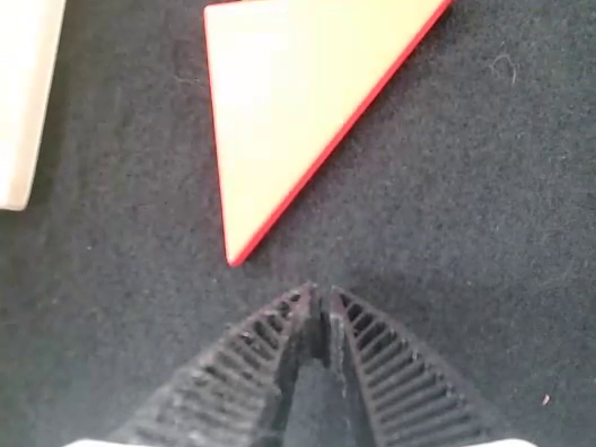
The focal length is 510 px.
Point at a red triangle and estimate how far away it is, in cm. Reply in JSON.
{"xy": [288, 89], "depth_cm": 13.3}
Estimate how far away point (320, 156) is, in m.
0.133
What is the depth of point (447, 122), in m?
0.139
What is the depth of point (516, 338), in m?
0.137
